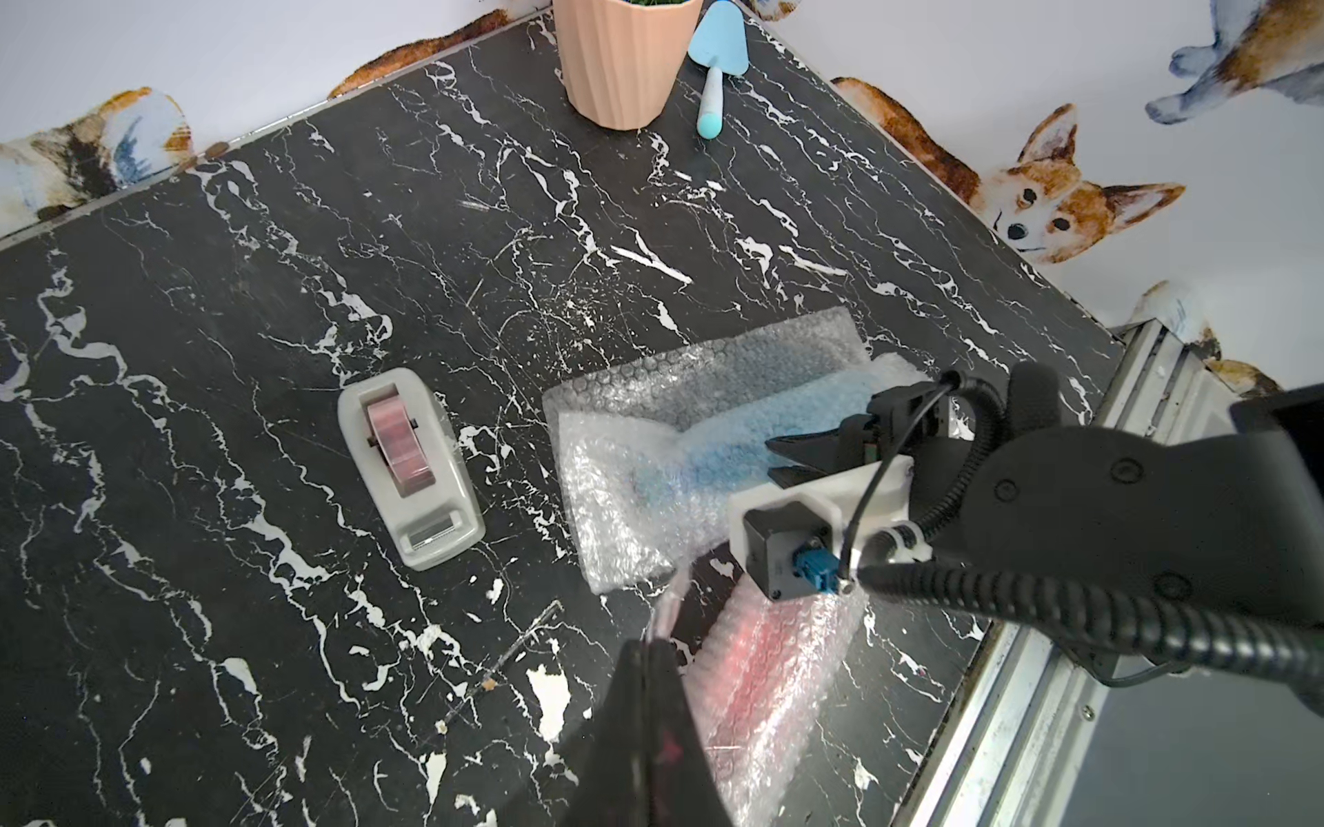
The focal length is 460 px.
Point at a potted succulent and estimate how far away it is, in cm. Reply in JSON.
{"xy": [623, 41], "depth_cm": 38.1}
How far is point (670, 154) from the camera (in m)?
0.482
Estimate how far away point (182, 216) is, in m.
0.361
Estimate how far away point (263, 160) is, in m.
0.391
